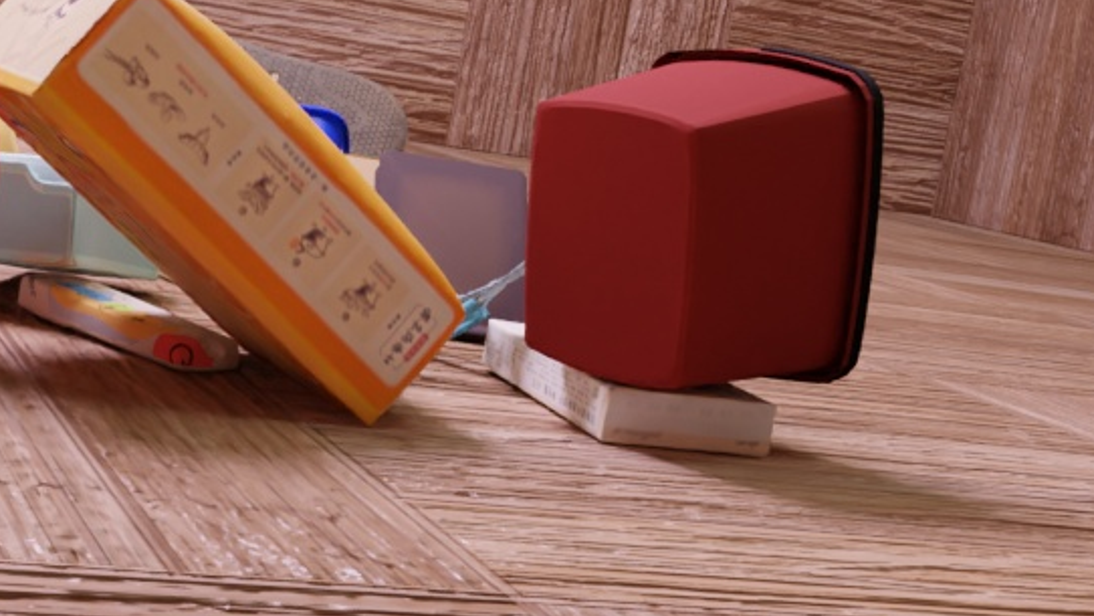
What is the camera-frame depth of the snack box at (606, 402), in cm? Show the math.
Opposite edges: (483, 359), (771, 445)
Physical size parallel to the image plane ≈ 13.8 cm
Size in pixels = sqrt((771 - 483)^2 + (445 - 359)^2) = 301 px
Focal length ≈ 1850 px
Depth = focal length * physical size / size in pixels = 1850 * 13.8 / 301 = 84.8 cm
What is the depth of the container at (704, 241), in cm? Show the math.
Opposite edges: (526, 221), (876, 221)
Physical size parallel to the image plane ≈ 15.7 cm
Size in pixels = 876 - 526 = 350 px
Depth = focal length * physical size / size in pixels = 1850 * 15.7 / 350 = 83.0 cm
